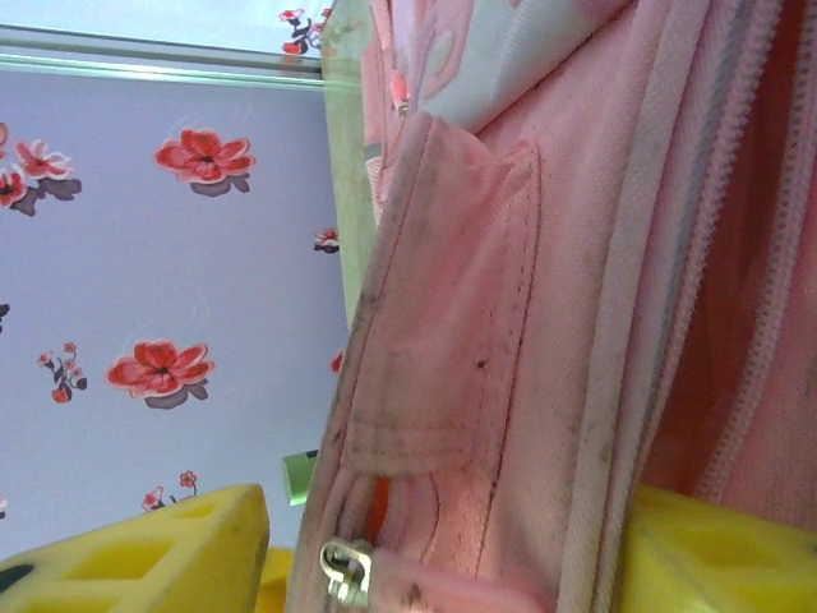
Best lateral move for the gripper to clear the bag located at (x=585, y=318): left.
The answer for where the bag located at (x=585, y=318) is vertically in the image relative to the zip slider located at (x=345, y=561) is up.
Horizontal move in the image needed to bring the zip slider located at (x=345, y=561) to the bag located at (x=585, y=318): right.
